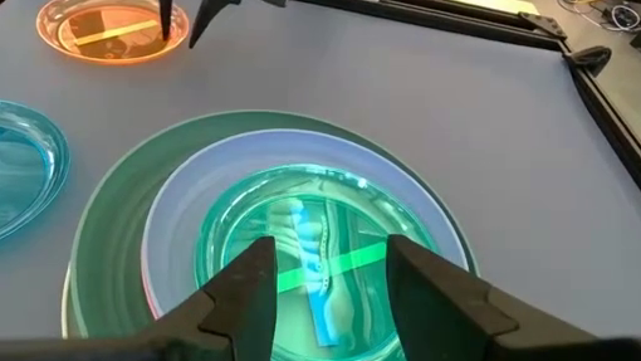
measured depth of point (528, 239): 0.365 metres
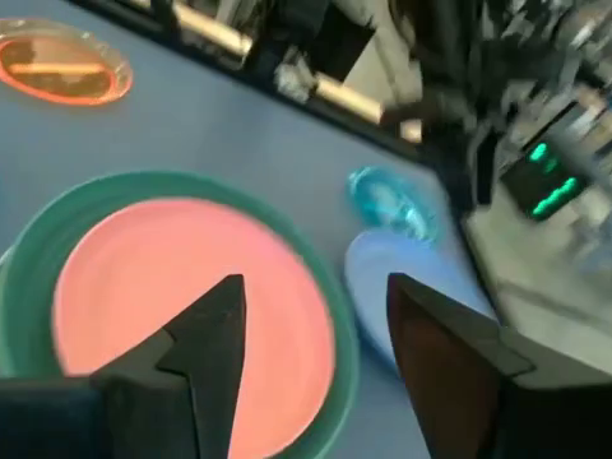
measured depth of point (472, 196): 0.352 metres
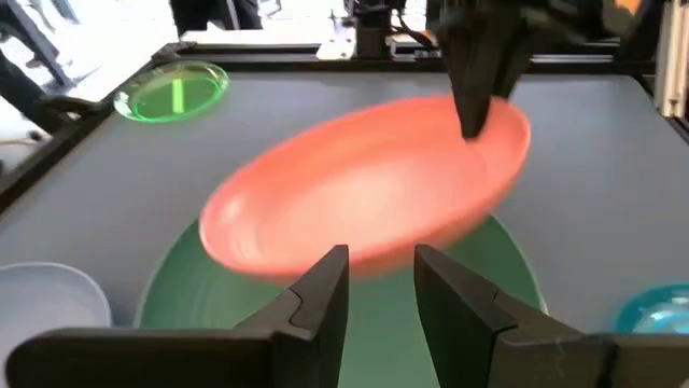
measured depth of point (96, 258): 0.314 metres
